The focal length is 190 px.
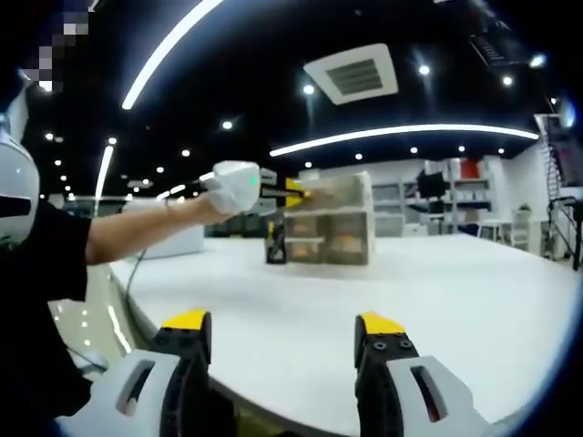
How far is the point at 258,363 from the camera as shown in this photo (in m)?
0.136

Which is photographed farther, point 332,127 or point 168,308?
point 332,127

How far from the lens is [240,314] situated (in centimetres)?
23.8

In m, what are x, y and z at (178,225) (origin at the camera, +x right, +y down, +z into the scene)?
(-0.190, 0.000, 0.304)

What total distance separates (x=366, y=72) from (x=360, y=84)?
23.0cm

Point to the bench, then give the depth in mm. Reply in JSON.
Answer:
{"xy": [383, 282], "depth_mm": 315}

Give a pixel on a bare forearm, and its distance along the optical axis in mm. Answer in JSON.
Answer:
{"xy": [145, 232], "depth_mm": 276}

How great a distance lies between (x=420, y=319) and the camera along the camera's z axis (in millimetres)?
166

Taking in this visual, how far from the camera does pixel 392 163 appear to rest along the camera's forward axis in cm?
464.4

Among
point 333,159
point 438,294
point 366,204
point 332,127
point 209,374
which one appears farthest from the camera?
point 333,159

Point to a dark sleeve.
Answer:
(36, 264)

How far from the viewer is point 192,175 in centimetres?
510.1

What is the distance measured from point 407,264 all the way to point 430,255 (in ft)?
0.456

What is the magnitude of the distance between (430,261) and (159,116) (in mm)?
3950

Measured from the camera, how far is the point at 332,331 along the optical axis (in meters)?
0.183

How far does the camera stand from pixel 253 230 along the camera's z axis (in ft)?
19.340

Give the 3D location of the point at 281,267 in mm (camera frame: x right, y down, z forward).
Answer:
(-15, 116, 528)

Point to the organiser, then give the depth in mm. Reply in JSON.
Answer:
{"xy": [332, 218], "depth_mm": 469}

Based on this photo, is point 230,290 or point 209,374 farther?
point 230,290

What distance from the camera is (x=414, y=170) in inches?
168.25

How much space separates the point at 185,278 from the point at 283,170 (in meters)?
5.484
